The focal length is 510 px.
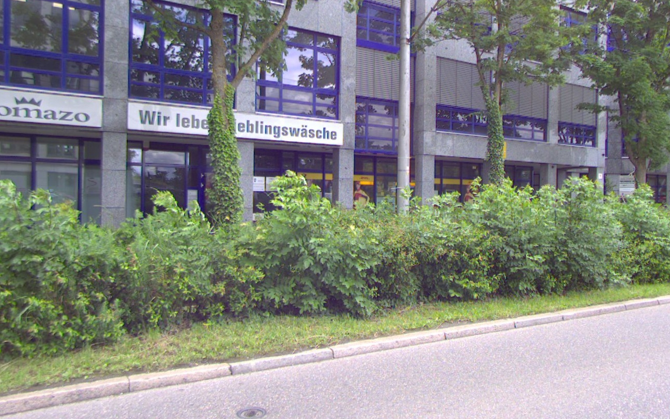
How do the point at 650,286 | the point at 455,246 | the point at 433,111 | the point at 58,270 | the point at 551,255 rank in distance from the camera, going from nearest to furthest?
the point at 58,270 < the point at 455,246 < the point at 551,255 < the point at 650,286 < the point at 433,111

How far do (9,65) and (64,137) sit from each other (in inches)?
137

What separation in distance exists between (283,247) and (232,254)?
0.58 m

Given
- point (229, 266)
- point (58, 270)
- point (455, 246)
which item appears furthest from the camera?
point (455, 246)

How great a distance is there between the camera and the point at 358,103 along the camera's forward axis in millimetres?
18478

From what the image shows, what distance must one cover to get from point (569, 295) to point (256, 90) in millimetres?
11344

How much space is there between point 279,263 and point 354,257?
0.90 m

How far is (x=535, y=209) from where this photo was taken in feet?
26.5

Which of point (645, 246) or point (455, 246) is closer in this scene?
point (455, 246)

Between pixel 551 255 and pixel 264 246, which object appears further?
pixel 551 255

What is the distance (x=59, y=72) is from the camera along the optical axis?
13032 mm

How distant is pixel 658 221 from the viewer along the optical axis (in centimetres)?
959

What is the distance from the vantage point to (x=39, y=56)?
12.7 metres

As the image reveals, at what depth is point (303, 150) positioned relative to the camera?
19743 mm

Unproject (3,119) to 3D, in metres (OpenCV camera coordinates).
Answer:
(-8.12, -2.13, 12.29)

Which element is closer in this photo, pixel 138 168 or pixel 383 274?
pixel 383 274

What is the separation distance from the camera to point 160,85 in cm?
1443

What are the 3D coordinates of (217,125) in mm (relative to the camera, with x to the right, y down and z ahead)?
(-2525, -1736, 10888)

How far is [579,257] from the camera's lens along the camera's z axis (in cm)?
841

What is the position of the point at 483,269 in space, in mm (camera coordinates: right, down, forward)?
(2159, 832, 7482)

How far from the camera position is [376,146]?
19056mm

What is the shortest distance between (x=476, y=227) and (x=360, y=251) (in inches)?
90.9

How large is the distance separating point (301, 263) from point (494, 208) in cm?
350
